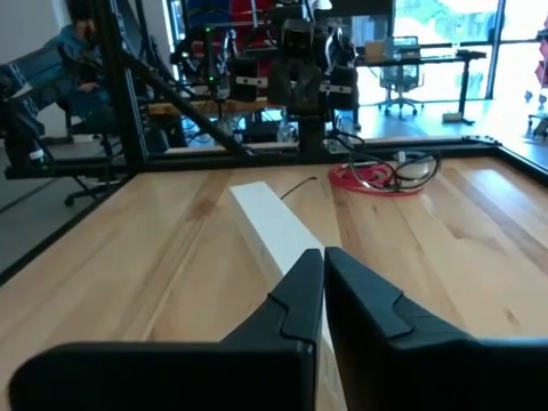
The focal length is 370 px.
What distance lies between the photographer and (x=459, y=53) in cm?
371.2

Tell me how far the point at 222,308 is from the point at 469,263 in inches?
11.23

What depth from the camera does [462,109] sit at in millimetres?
3768

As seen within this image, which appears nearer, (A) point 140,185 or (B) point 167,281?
(B) point 167,281

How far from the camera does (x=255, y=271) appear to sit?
43.9 centimetres

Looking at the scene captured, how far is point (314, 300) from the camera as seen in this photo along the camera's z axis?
7.1cm

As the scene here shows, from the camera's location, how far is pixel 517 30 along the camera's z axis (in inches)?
143.04

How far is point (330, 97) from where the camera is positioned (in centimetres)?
57.7

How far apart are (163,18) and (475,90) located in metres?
3.43

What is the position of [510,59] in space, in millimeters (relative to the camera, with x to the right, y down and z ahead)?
(2539, -1562, 3769)

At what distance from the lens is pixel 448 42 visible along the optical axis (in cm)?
383.4

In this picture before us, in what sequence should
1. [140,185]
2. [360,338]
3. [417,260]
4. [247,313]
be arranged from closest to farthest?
[360,338] → [247,313] → [417,260] → [140,185]

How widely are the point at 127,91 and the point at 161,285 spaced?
50.9 cm

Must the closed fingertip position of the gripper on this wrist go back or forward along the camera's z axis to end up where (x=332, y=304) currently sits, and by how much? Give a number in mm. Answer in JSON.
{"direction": "back", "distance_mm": 19}

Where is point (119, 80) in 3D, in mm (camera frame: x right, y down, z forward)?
(-313, -254, 774)

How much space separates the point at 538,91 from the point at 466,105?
2.318ft

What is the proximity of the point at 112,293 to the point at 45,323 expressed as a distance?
0.07 m

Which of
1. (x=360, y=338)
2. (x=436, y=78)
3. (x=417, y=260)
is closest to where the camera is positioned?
(x=360, y=338)

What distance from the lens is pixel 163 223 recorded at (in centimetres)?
59.0

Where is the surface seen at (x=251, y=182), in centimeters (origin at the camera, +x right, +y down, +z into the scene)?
(-4.3, -4.6, 73.5)

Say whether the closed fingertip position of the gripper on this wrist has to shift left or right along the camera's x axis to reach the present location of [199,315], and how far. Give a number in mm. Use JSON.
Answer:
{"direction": "left", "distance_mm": 92}

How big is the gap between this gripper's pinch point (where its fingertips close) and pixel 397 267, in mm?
341

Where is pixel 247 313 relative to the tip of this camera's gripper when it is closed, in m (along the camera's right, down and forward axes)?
(-0.045, 0.088, 0.261)

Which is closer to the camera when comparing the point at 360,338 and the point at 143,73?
the point at 360,338

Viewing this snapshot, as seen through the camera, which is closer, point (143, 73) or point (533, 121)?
point (143, 73)

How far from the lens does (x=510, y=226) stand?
0.48 metres

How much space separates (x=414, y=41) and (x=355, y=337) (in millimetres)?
4336
